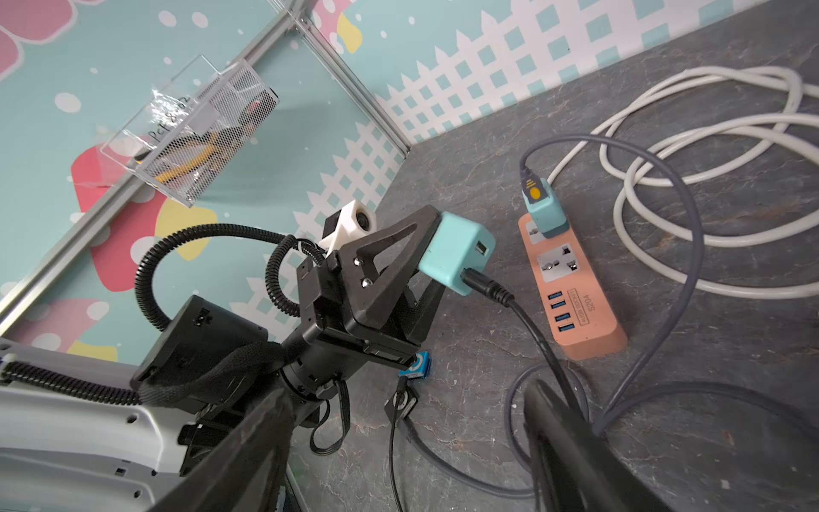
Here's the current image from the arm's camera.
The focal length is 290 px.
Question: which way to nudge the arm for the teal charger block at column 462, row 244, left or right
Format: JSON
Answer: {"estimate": "right"}

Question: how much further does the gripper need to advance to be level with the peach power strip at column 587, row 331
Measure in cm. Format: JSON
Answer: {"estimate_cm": 12.0}

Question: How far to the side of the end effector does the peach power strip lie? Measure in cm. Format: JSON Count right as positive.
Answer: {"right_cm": 15.0}

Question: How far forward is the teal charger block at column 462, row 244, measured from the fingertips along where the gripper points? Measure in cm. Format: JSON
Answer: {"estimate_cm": 9.1}

